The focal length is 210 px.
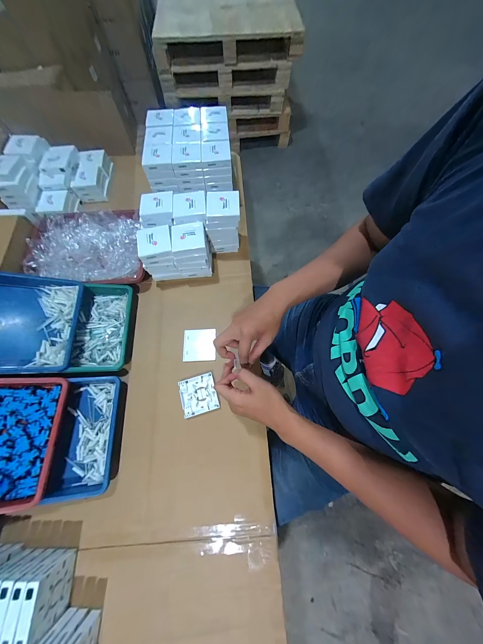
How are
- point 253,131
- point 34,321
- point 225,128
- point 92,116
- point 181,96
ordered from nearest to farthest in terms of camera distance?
point 34,321, point 225,128, point 92,116, point 181,96, point 253,131

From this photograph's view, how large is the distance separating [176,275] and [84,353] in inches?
12.33

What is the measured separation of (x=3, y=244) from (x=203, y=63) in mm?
1801

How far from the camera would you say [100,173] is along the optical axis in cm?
71.5

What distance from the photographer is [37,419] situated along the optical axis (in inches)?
17.68

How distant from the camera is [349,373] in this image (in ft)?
1.00

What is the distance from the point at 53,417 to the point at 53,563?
256 mm

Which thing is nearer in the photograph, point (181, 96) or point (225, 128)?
point (225, 128)

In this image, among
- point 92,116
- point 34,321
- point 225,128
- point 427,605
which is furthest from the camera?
point 427,605

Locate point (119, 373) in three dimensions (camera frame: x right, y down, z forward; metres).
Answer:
(-0.311, 0.131, 0.535)

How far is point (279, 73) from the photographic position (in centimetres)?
162.7

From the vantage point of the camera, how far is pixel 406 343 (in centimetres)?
22.9

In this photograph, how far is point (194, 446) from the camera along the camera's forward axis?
0.53 m

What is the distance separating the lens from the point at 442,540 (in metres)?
0.25

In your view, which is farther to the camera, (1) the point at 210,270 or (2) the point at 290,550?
(2) the point at 290,550

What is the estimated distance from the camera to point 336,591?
3.047ft

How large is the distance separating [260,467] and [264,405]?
0.803 feet

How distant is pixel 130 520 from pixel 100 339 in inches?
16.29

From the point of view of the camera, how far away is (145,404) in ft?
1.78

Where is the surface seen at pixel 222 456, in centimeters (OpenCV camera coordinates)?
(-4.6, 33.1, 51.5)

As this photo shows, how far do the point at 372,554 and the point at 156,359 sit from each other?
4.402 feet

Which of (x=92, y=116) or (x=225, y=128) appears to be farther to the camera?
(x=92, y=116)

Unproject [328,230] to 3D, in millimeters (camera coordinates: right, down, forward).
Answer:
(746, -792, 1809)
